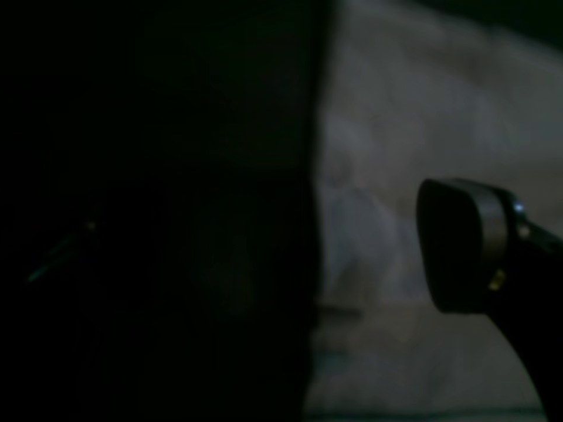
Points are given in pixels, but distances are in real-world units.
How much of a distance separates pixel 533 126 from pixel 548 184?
3.2 centimetres

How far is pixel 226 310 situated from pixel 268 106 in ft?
0.32

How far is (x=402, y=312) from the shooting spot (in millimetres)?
158

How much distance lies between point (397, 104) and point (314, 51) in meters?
0.04

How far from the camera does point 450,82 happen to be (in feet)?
0.48

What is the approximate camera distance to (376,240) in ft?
0.50

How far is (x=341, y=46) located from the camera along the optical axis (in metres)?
0.14

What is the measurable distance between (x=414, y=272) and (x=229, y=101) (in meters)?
0.12

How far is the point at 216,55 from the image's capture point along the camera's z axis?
14.0 cm

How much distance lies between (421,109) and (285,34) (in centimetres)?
7.1

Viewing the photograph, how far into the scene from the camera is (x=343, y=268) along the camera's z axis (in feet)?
0.50

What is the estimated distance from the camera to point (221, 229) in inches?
5.83

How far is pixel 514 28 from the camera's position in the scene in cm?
14.7

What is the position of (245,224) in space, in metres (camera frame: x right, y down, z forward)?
(-0.016, 0.006, 0.148)

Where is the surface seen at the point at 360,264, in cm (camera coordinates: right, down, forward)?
(3.9, 2.6, 15.4)

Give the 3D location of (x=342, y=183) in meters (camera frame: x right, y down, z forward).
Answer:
(0.029, -0.013, 0.149)

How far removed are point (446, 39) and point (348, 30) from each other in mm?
47

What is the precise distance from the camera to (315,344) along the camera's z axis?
0.16 m
